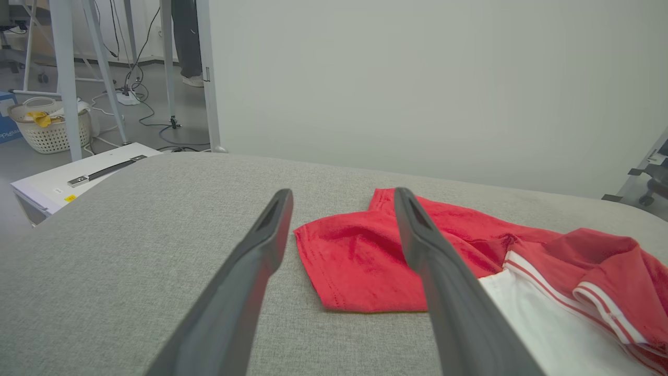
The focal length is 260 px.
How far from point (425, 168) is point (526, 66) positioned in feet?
1.003

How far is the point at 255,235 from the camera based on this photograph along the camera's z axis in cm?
8.3

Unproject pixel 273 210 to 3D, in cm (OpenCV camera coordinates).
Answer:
(-2.2, 1.2, 9.4)

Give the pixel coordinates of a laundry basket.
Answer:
(49, 128)

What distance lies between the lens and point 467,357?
52 mm

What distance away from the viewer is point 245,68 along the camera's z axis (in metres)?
0.577

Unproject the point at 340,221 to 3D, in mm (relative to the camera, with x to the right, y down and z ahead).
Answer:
(7, 44, 257)

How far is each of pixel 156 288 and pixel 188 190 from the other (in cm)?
14.6

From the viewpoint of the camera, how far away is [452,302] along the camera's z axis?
6.3 cm

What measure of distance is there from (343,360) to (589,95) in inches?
29.28

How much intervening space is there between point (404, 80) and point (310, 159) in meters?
0.299

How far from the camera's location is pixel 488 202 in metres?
0.394

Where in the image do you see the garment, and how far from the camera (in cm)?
(360, 261), 23.9 cm

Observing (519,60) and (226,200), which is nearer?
(226,200)

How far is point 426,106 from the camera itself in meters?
0.588

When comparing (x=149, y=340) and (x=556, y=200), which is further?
(x=556, y=200)

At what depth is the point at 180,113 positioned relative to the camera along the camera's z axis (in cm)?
143.9

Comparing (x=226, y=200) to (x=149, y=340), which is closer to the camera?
(x=149, y=340)

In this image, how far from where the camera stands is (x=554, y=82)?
53.7 centimetres
